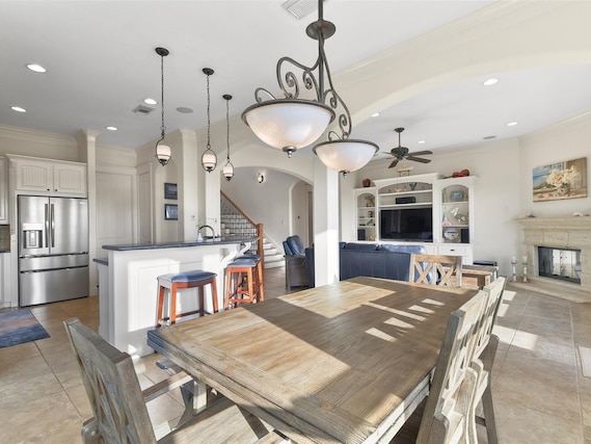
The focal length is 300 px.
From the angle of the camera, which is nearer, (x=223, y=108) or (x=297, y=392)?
(x=297, y=392)

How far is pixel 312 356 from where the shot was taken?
1066 millimetres

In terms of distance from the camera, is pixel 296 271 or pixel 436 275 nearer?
pixel 436 275

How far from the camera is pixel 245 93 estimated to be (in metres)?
3.53

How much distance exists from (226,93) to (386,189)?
509 cm

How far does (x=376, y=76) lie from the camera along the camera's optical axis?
2.76m

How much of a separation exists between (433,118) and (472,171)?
251 cm

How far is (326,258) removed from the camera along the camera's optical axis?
3.13 meters

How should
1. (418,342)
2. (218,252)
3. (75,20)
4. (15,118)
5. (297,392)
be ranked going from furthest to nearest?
(15,118) → (218,252) → (75,20) → (418,342) → (297,392)

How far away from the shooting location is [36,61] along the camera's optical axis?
288 centimetres

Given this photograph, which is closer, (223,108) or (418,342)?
(418,342)

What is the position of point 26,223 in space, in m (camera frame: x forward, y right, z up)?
(4.53, -3.97, -0.02)

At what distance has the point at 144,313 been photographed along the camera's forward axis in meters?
2.90

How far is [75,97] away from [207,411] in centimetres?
408

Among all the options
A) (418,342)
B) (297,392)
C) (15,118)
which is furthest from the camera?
(15,118)

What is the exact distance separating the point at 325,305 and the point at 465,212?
5901 mm

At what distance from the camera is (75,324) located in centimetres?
83

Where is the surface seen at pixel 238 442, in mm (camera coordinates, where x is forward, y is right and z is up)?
(962, -181, -701)

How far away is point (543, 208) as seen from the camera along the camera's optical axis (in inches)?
206

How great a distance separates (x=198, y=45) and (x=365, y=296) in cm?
247

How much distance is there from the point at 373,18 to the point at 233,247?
268cm

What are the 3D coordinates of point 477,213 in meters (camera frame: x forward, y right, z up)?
(6.22, 3.81, 0.17)

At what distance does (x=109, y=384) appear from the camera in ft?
2.29
